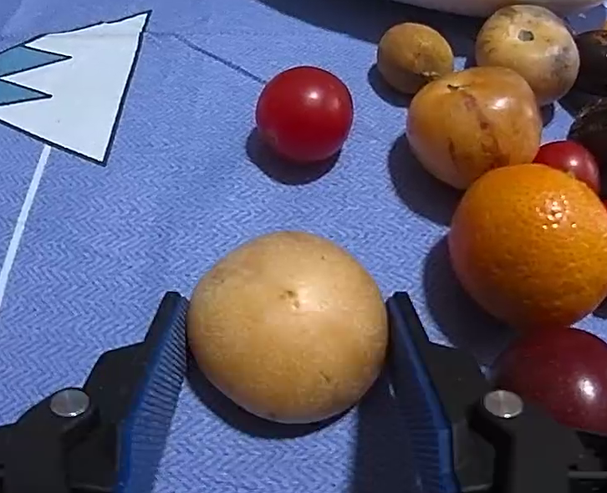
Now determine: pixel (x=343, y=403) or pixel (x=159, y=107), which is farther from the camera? pixel (x=159, y=107)
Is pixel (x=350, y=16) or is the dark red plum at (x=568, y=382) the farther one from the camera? pixel (x=350, y=16)
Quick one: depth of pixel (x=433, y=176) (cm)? 16.6
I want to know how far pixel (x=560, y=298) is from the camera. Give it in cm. 11.2
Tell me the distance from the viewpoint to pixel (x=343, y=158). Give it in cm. 16.8
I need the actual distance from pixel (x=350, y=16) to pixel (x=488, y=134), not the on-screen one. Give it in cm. 10.9
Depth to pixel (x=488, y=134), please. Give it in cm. 13.6
